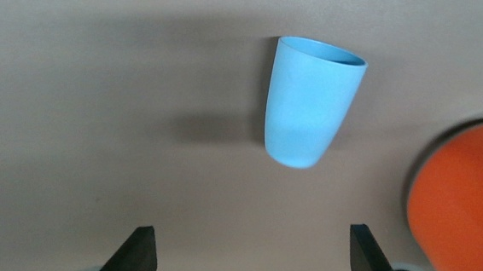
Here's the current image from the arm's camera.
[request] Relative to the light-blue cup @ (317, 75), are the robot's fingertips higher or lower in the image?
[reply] Lower.
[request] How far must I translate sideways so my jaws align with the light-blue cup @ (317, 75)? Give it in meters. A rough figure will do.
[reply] 0.05m right.
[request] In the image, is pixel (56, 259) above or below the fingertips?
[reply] Below.
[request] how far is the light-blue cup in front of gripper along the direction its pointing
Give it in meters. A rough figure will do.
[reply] 0.10m.
